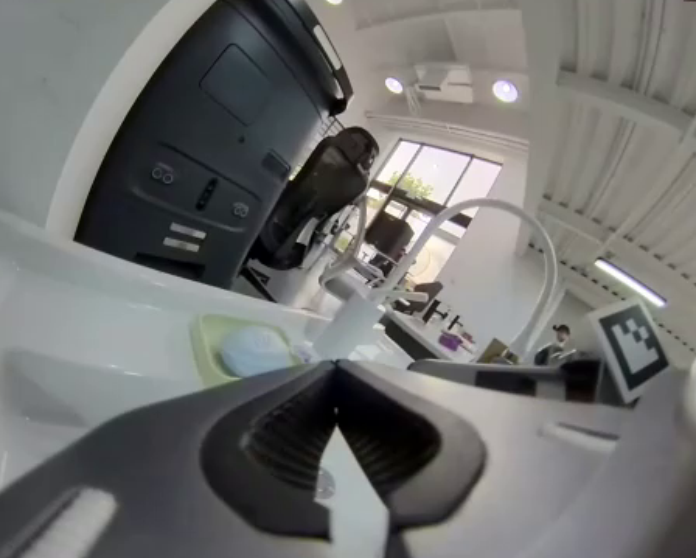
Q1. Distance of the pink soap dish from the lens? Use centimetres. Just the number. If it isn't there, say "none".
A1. none

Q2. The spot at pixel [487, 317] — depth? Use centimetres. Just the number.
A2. 436.6

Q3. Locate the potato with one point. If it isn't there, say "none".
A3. none

